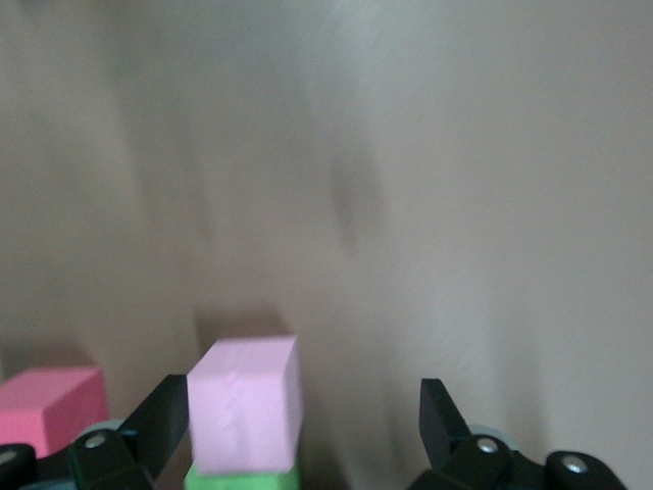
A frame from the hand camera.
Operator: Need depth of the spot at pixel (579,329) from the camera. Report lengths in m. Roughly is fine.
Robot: 0.27 m
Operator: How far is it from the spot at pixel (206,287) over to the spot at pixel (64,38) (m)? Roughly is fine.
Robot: 0.19 m
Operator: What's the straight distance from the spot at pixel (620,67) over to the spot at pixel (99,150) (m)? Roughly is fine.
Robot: 0.35 m
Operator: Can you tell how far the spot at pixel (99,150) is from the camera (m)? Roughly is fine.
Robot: 0.28 m
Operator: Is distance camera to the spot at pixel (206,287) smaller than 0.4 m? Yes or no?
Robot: Yes
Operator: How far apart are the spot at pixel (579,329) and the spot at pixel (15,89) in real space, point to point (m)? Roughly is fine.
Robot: 0.43 m
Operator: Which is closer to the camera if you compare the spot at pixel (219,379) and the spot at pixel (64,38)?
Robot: The spot at pixel (219,379)
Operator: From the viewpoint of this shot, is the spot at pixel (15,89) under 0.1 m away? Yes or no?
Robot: No
